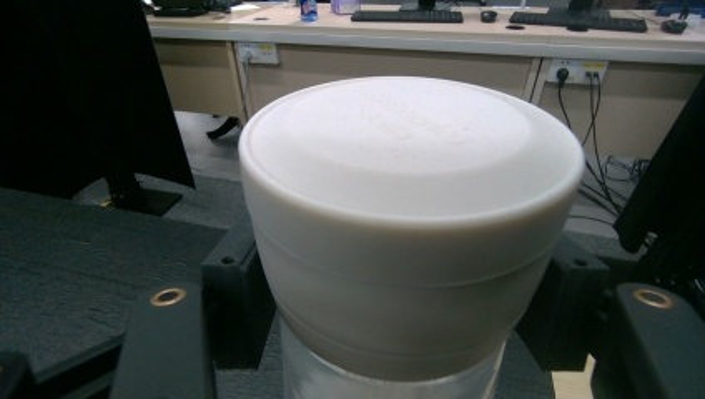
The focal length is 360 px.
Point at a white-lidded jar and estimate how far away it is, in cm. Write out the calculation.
Pixel: (413, 173)
Endpoints: (255, 228), (562, 228)
Size in the image = 562 - 255 = 307 px
Physical size ≈ 5.2 cm
Depth = focal length · physical size / size in the image = 360 · 5.2 / 307 = 6.1 cm
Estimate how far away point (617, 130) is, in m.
1.379
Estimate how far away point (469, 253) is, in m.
0.053
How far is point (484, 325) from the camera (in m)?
0.064
